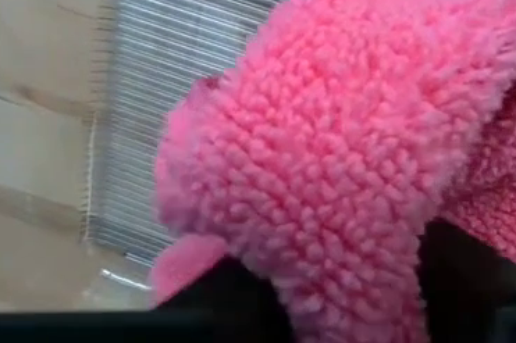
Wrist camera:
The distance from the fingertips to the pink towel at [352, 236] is 38 millimeters.
